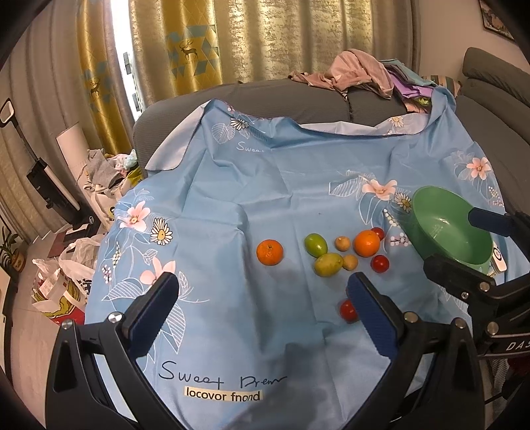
The orange @ (269,251) has a width of 4 cm.
Going straight from the orange @ (269,251) to the tomato @ (380,263) covers 18 cm.
